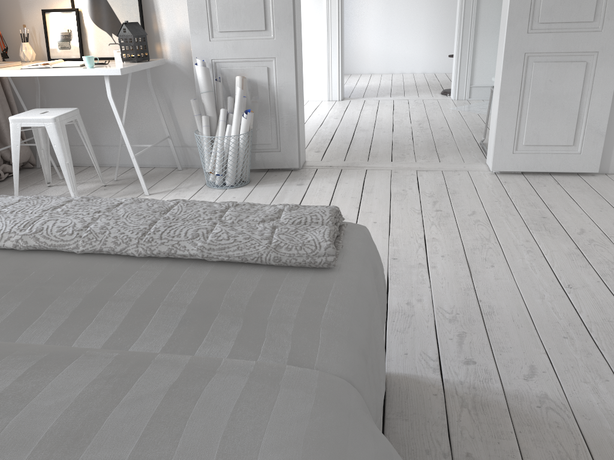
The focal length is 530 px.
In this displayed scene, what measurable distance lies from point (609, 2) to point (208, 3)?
2383 millimetres

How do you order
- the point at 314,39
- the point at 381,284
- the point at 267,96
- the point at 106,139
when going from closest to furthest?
the point at 381,284, the point at 267,96, the point at 106,139, the point at 314,39

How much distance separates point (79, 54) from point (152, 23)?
0.55 meters

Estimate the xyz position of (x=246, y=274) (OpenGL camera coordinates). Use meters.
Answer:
(-0.13, -0.10, -1.12)

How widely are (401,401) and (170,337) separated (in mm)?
864

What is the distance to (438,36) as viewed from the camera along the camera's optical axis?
8676 millimetres

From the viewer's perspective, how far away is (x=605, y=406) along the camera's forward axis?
1493 millimetres

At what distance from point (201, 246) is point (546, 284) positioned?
1569mm

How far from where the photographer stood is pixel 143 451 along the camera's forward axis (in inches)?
25.0

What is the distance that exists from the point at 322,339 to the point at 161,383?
0.29 meters

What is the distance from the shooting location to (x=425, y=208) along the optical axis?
118 inches

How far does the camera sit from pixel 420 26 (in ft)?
28.4

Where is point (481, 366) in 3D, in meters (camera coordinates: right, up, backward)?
(0.55, -0.44, -1.67)

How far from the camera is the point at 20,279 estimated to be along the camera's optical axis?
1.10 m

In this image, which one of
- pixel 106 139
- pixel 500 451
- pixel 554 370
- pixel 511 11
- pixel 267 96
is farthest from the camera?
pixel 106 139

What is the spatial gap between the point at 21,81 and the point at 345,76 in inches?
228

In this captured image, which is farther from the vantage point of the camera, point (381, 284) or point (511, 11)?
point (511, 11)

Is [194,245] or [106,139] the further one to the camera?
[106,139]

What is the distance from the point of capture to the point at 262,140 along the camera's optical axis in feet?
12.1

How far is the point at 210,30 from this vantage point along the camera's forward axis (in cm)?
340

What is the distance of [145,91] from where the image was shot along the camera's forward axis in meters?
3.77

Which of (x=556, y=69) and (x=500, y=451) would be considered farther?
(x=556, y=69)

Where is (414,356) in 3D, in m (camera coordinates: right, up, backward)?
(0.35, -0.42, -1.74)
